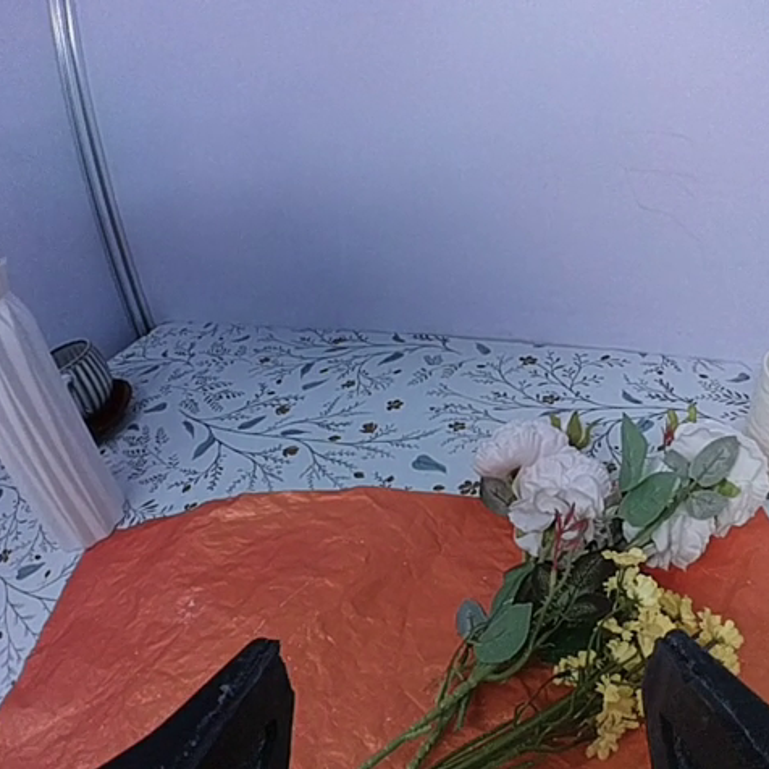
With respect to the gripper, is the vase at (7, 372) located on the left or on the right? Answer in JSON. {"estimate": "left"}
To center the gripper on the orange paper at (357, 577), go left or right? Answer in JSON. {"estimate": "left"}
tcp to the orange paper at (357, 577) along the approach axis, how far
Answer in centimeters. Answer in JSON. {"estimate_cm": 18.1}
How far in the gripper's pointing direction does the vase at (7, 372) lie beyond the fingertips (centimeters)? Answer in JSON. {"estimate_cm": 21.5}
